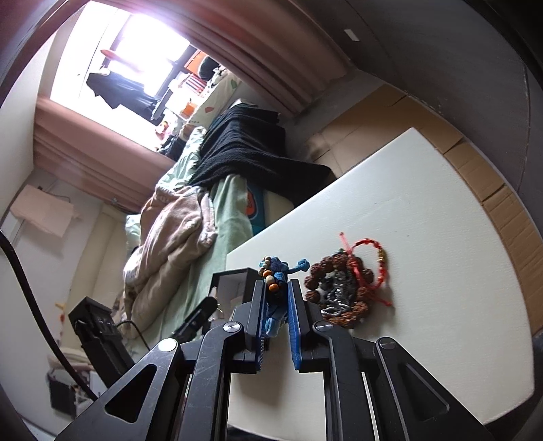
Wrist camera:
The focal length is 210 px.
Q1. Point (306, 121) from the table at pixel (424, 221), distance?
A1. 1378 mm

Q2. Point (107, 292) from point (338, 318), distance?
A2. 2354 mm

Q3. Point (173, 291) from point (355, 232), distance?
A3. 596 mm

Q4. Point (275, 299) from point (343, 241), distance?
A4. 162 mm

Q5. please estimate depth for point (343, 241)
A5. 254 mm

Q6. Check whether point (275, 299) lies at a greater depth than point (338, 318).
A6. No

